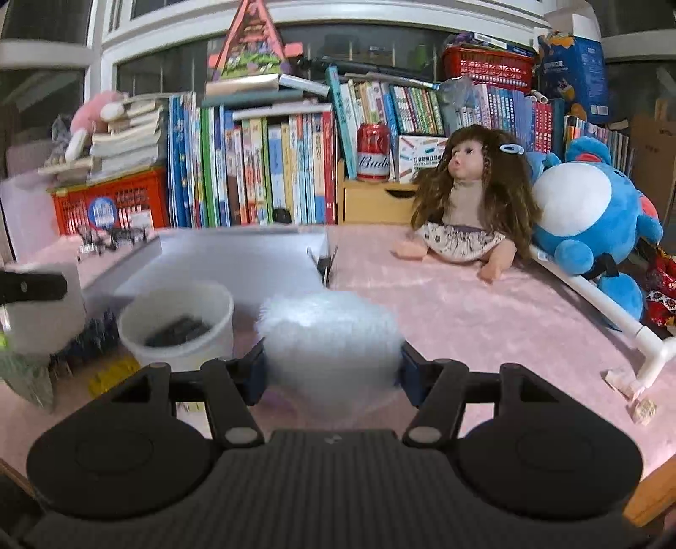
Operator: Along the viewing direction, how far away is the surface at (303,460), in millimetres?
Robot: 49 mm.
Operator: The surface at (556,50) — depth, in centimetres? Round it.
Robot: 45 cm.
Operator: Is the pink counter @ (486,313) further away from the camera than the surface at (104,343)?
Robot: Yep.
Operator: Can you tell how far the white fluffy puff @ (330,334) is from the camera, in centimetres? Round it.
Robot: 13 cm.
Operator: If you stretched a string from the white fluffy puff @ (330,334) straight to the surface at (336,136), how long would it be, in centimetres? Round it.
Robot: 54 cm.
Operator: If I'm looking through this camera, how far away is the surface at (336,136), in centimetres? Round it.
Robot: 58 cm.
